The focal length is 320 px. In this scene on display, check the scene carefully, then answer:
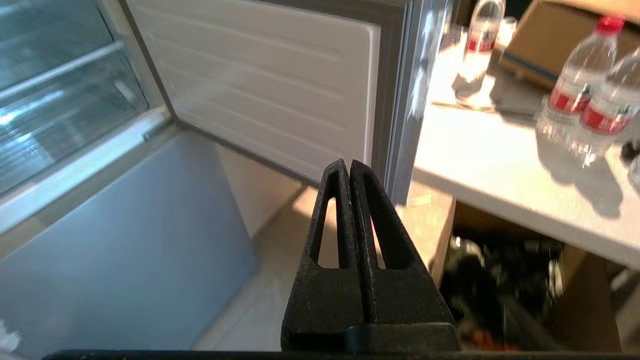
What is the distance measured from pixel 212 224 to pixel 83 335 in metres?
0.44

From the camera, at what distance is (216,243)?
3.763ft

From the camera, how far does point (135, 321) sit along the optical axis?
3.138 feet

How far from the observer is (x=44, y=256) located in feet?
2.21

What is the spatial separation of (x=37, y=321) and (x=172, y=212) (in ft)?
1.21

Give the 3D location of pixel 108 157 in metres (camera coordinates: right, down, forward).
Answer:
(-0.499, -0.056, 0.752)

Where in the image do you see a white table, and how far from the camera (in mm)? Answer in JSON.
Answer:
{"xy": [500, 165], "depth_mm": 581}

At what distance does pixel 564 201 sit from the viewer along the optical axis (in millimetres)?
519

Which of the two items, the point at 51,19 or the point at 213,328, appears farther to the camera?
the point at 213,328

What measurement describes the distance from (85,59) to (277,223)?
1.10 meters

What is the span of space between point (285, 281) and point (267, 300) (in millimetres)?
111

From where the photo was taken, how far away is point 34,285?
67.8 cm

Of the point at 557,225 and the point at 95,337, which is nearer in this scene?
the point at 557,225

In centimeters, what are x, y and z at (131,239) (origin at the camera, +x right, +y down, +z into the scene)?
(-49.6, 15.3, 83.6)

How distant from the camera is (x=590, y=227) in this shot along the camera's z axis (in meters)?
0.48

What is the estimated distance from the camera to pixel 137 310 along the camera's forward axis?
94.5 centimetres

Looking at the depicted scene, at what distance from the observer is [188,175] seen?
92.6 cm

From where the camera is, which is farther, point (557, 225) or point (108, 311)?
point (108, 311)
